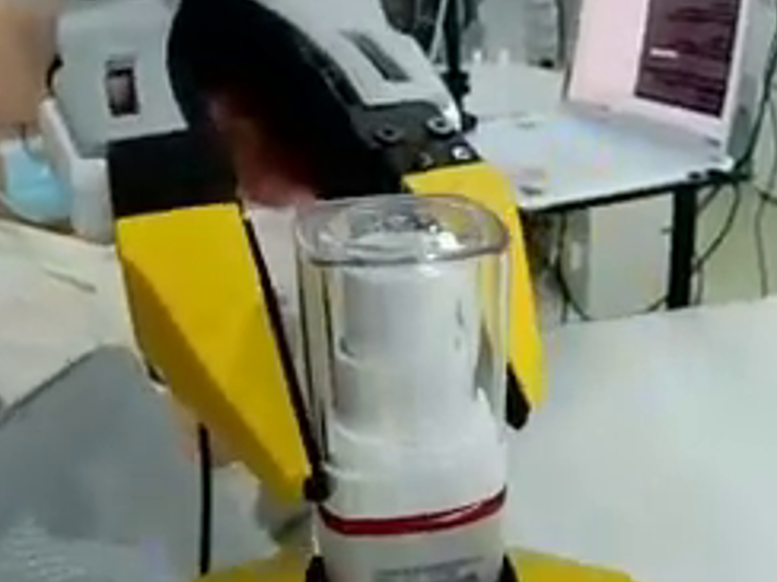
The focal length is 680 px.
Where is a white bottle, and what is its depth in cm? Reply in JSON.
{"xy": [402, 275], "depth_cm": 8.5}
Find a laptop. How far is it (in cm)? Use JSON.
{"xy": [641, 119], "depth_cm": 76.8}
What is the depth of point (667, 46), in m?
0.721
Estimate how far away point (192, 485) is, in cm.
28.5
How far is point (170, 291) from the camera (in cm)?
9.7
